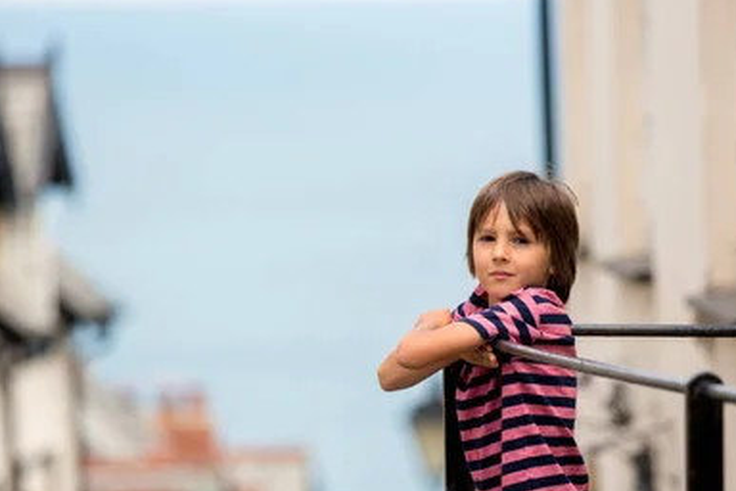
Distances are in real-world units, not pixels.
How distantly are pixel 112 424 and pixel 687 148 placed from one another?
33957 millimetres

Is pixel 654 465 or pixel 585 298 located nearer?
pixel 654 465

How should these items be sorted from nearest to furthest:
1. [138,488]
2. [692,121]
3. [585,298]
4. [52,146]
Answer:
[692,121]
[585,298]
[52,146]
[138,488]

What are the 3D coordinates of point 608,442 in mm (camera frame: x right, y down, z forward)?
(1144, 934, 13287)

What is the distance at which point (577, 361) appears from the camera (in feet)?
16.7

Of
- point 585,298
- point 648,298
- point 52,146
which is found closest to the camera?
point 648,298

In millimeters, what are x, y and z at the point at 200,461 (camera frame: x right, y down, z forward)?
(-2848, 3662, 47477)

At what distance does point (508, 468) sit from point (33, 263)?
2370cm

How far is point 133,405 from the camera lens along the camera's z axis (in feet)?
163

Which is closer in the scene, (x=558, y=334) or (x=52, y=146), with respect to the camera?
(x=558, y=334)

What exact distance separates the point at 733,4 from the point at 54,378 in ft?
64.4

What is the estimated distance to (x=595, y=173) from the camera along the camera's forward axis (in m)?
15.4

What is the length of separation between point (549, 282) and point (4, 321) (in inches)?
864

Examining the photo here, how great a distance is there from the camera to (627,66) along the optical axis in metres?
14.3

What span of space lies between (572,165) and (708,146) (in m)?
6.02

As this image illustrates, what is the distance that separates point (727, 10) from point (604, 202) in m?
4.01

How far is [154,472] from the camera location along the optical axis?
139ft

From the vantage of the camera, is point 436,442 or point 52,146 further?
point 52,146

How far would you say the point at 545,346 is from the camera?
216 inches

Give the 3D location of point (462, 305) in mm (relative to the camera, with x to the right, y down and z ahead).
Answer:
(196, 125, 5776)

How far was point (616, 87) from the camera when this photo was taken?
14481mm

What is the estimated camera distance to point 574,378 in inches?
214

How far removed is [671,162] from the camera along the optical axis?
12.1 meters
